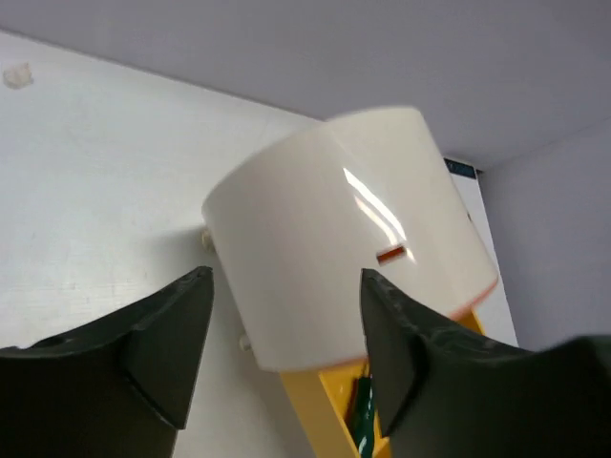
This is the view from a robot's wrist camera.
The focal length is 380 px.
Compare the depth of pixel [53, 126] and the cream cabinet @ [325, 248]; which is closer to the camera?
cream cabinet @ [325, 248]

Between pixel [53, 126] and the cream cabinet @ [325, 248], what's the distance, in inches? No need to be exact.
13

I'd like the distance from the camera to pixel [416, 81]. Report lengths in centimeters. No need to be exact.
54

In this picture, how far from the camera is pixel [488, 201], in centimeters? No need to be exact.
87

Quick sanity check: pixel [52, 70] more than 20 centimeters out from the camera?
Yes.

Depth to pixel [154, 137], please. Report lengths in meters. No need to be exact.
0.45

